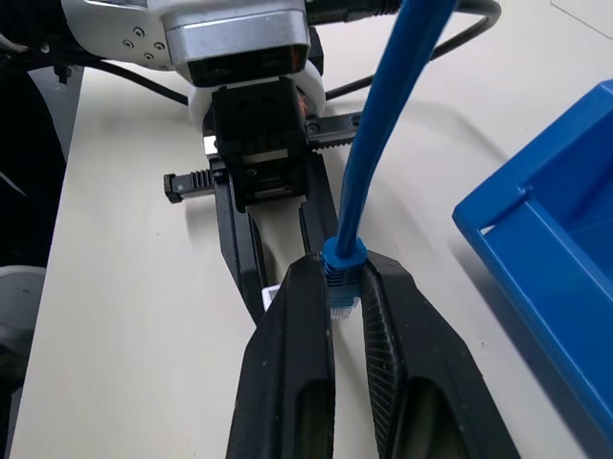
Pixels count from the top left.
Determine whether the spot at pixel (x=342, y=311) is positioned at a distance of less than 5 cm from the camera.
no

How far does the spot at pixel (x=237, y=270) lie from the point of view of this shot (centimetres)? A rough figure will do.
Roughly 15 cm from the viewpoint.

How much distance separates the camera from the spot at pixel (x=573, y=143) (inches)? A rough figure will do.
Roughly 5 in.

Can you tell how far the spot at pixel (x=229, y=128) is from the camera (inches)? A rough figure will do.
6 in or so.

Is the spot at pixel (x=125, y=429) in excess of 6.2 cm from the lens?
yes

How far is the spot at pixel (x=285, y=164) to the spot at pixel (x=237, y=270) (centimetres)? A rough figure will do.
About 5 cm.

